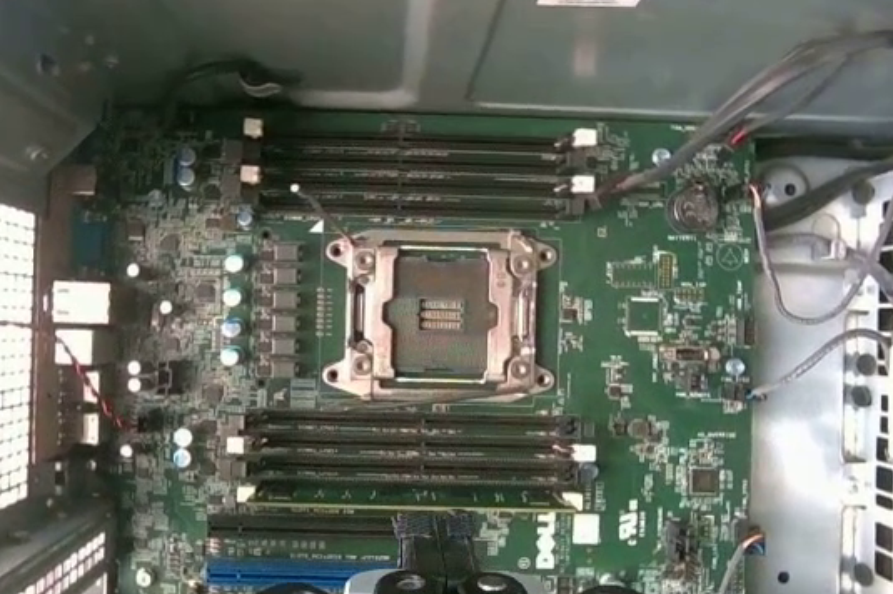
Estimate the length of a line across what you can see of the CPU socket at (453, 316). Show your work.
Actual span: about 8.4 cm
Edges: (346, 316), (534, 316)
Span in the image = 534 - 346 = 188 px
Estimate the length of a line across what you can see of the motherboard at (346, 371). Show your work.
Actual span: about 29.1 cm
Edges: (107, 377), (751, 362)
Span in the image = sqrt((751 - 107)^2 + (377 - 362)^2) = 644 px
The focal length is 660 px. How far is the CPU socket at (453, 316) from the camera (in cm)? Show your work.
Depth = focal length * actual span / span in the image = 660 * 8.4 / 188 = 29.5 cm
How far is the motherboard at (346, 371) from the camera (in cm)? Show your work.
Depth = focal length * actual span / span in the image = 660 * 29.1 / 644 = 29.8 cm
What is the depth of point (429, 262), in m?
0.29
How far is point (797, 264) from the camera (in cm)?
31.5
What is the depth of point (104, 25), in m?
0.22
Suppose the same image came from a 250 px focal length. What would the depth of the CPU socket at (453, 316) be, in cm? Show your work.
Depth = focal length * actual span / span in the image = 250 * 8.4 / 188 = 11.2 cm
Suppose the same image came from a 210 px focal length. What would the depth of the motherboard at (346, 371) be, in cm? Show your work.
Depth = focal length * actual span / span in the image = 210 * 29.1 / 644 = 9.5 cm
